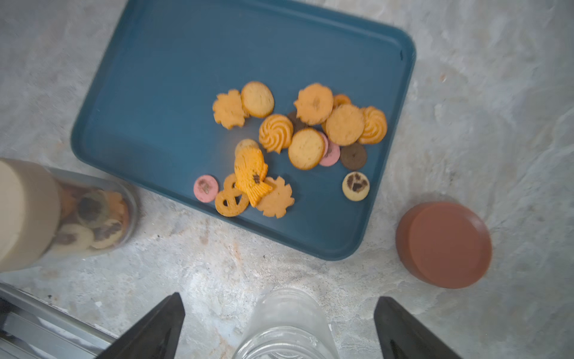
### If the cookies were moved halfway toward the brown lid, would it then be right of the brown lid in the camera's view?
no

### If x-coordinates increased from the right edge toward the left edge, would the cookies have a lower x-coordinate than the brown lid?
no

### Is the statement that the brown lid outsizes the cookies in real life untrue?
no

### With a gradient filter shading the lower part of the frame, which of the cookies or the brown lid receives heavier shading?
the brown lid

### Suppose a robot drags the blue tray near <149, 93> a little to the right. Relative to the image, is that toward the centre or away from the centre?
toward the centre

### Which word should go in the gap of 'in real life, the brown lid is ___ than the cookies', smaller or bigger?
bigger

